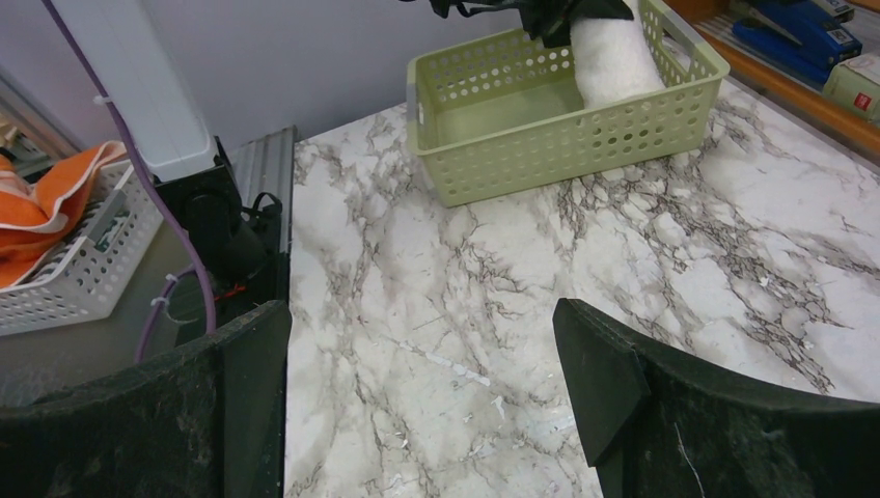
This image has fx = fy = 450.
Prompt: At what distance from the camera does the plain white textured towel @ (615, 70) appear (m)?
Response: 0.445 m

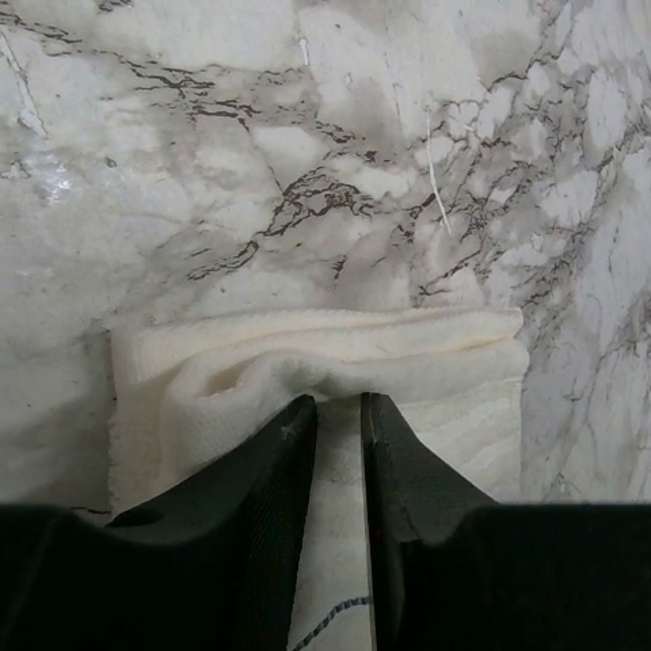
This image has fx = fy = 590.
Prompt: At what distance from the camera does the towel @ (210, 373) appear (m)?
Response: 0.125 m

